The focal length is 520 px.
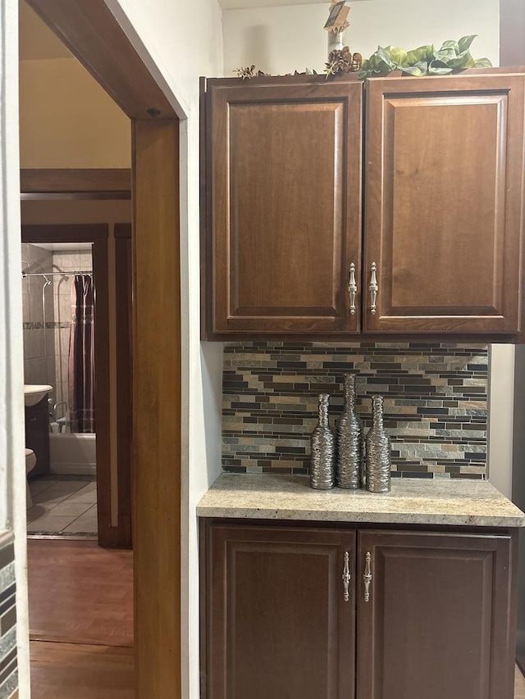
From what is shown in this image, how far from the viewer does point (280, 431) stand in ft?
6.58

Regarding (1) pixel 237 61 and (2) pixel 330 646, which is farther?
(1) pixel 237 61

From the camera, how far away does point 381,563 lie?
1.55m

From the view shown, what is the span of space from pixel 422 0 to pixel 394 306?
121cm

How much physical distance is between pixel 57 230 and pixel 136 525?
2.45 m

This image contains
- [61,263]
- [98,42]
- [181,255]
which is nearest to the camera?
[98,42]

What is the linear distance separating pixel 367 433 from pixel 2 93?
57.9 inches

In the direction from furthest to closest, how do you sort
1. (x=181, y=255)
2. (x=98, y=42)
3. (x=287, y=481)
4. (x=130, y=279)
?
(x=130, y=279)
(x=287, y=481)
(x=181, y=255)
(x=98, y=42)

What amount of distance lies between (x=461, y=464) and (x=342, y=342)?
2.28ft

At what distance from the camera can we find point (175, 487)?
150cm

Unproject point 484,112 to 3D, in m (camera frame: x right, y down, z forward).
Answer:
(0.67, -0.72, 1.57)

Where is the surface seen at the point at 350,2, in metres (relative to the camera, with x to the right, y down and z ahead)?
(0.33, -1.31, 1.94)

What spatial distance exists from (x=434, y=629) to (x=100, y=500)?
7.64 feet

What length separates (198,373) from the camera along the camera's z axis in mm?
1596

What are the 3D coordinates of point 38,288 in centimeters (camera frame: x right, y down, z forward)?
(-223, -61, 515)

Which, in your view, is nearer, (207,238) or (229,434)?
(207,238)

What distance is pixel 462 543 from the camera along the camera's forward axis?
5.00 feet

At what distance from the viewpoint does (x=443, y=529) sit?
1539 millimetres

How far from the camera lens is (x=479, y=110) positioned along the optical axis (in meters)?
1.57

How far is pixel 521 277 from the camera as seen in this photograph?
1585 mm

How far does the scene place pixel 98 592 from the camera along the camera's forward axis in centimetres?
269

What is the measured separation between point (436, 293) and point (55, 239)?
2.66m

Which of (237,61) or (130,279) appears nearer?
(237,61)
